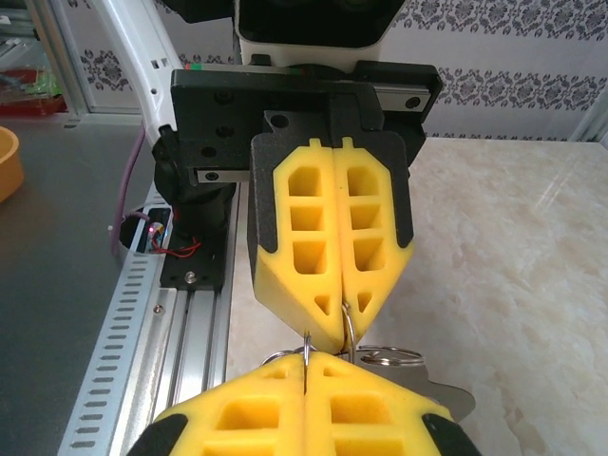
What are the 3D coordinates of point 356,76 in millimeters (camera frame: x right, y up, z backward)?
(20, 60, -144)

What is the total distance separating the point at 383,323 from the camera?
41.2 centimetres

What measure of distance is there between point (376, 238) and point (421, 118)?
7.1cm

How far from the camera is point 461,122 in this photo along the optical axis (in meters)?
0.769

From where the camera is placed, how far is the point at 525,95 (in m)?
0.739

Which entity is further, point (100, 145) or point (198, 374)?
point (100, 145)

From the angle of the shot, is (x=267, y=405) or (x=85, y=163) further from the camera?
(x=85, y=163)

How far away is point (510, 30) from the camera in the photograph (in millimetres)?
648

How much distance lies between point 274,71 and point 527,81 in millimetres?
772

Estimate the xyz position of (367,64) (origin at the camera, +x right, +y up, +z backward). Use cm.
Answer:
(2.4, 6.3, -14.0)

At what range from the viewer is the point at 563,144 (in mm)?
729

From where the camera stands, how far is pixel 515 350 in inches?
15.76

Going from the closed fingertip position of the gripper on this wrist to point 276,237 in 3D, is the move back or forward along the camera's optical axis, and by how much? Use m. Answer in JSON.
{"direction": "forward", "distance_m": 0.018}

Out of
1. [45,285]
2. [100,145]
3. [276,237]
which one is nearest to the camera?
[276,237]

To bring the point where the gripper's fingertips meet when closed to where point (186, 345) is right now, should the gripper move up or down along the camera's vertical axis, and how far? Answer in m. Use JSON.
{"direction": "down", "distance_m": 0.079}

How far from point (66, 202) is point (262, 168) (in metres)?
0.498

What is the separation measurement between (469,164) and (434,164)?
66 mm

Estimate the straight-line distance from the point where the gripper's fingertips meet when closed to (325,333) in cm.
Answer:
1.8

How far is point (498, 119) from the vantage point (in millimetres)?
771

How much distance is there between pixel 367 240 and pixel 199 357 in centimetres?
30.6

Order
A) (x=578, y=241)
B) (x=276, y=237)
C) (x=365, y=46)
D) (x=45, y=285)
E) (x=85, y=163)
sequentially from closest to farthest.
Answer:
1. (x=276, y=237)
2. (x=365, y=46)
3. (x=45, y=285)
4. (x=578, y=241)
5. (x=85, y=163)

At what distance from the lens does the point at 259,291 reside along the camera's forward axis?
0.124 m

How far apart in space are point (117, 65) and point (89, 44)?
0.048 m

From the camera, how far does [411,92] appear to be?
0.483ft

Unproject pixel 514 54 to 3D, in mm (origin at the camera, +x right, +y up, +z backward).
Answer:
(386, 326, -679)

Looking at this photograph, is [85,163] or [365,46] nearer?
[365,46]

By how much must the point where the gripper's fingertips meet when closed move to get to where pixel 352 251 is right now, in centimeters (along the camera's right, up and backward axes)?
(1.4, 2.9, -2.2)
